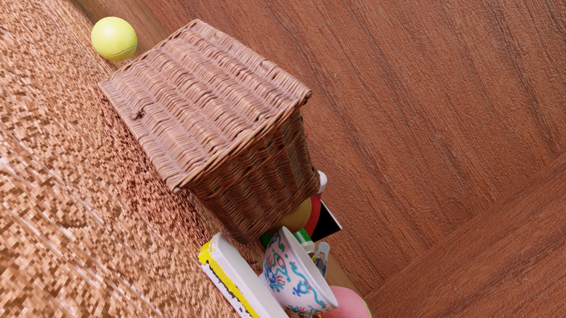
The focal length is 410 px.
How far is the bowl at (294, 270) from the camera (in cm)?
61.8
